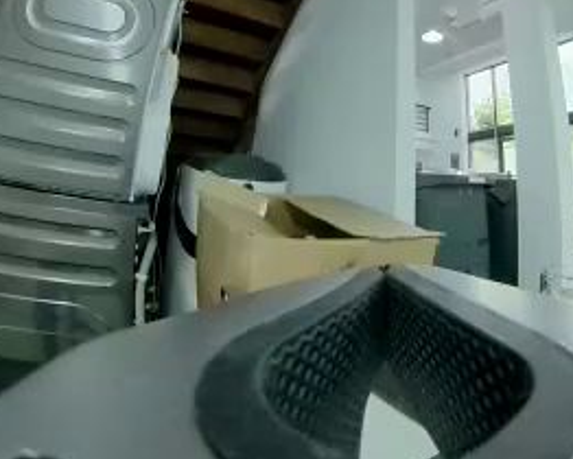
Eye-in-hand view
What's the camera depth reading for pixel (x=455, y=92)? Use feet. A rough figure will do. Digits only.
15
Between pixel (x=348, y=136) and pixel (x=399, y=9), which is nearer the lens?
pixel (x=399, y=9)
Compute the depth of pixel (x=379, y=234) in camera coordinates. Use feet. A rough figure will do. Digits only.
3
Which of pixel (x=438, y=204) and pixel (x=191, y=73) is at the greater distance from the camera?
pixel (x=191, y=73)
